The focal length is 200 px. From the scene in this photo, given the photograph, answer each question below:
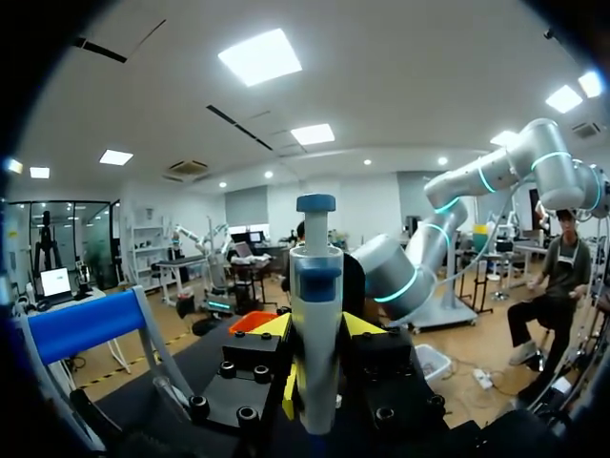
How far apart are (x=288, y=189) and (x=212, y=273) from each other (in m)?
3.521

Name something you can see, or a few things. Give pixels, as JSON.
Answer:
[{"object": "pipette", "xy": [315, 316]}]

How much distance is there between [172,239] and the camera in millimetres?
2423

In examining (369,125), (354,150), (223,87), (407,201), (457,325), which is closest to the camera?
(223,87)

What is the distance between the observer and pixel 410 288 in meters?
0.325

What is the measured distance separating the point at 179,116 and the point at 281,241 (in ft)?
11.334

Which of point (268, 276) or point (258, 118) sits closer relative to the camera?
point (258, 118)

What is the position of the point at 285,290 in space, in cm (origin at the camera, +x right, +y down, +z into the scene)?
(-30.8, 54.0, 206.4)

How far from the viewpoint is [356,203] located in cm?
517.1

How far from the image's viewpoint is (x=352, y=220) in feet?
17.111

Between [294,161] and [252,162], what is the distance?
914 millimetres

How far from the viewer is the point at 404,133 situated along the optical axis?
2837mm

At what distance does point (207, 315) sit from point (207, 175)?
3239 mm

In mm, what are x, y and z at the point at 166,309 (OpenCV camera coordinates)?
(-2405, 1143, 2486)

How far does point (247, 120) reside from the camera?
89.50 inches

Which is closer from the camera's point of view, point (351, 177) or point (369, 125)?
point (369, 125)

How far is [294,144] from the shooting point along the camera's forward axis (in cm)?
331.0

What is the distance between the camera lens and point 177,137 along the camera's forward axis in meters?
2.188
